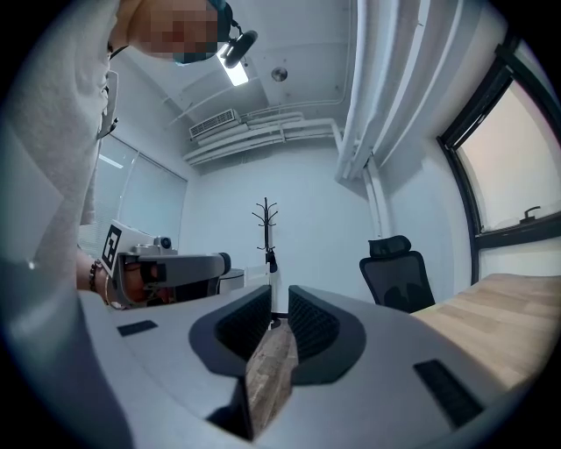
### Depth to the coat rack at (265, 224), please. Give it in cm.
about 183 centimetres

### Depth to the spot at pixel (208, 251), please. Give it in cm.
about 204 centimetres

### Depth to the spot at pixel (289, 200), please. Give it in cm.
about 195 centimetres

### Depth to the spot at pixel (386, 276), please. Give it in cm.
about 70 centimetres

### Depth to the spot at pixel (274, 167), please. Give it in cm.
about 215 centimetres

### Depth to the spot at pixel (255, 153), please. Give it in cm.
about 234 centimetres

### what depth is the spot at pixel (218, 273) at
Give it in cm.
about 13 centimetres

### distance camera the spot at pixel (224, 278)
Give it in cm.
about 132 centimetres

